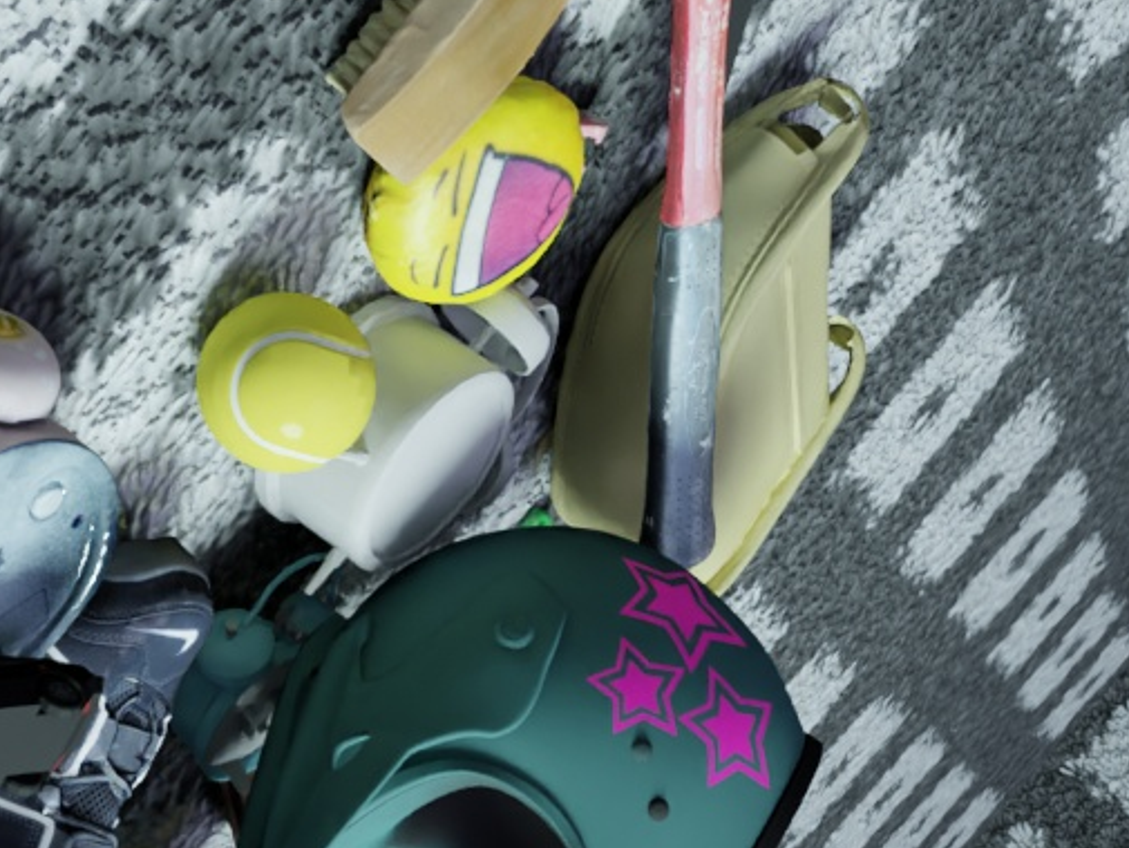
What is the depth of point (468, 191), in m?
0.747
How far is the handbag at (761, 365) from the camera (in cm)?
98.5
